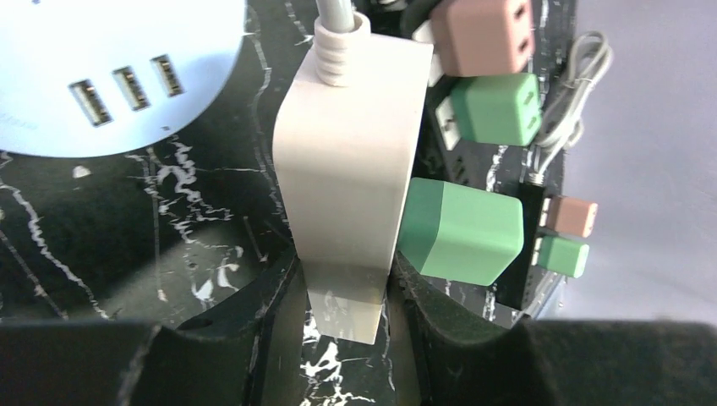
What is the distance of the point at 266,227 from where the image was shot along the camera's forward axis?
192 millimetres

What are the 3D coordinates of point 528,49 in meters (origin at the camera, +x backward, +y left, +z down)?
(-0.198, -0.097, -0.086)

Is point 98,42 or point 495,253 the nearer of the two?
point 98,42

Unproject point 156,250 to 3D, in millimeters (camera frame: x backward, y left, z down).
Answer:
(-154, 83, 19)

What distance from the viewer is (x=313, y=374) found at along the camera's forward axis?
0.242 m

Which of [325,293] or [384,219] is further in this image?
[325,293]

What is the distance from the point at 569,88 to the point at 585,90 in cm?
2.0

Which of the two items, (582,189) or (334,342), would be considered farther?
(582,189)

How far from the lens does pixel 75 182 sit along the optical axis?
129 mm

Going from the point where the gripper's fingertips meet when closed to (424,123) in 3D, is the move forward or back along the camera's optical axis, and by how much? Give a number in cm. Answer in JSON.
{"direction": "forward", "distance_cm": 8.5}

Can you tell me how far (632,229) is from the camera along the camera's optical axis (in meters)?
0.590

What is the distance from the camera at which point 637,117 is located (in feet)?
1.682

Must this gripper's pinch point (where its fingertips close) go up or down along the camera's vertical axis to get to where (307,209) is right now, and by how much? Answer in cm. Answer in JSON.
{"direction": "up", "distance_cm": 1.7}

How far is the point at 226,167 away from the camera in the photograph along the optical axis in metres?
0.169

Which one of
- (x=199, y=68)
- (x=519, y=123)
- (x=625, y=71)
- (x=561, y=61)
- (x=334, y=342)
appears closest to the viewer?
(x=199, y=68)

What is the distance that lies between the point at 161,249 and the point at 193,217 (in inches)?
0.74

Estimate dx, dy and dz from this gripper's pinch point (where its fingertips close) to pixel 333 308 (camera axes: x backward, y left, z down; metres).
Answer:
(-0.002, 0.005, 0.024)

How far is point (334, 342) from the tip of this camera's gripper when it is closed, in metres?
0.128

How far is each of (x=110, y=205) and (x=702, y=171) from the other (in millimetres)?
674

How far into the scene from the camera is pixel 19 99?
0.306 feet

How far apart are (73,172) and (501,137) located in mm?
221

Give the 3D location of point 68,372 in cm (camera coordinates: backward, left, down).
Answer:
(-3.0, 2.4, 1.4)

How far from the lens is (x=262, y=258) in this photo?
19.4 centimetres

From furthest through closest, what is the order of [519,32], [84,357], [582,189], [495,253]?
[582,189] > [519,32] > [495,253] > [84,357]

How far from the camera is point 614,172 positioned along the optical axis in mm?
564

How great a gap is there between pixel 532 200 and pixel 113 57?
17.32 inches
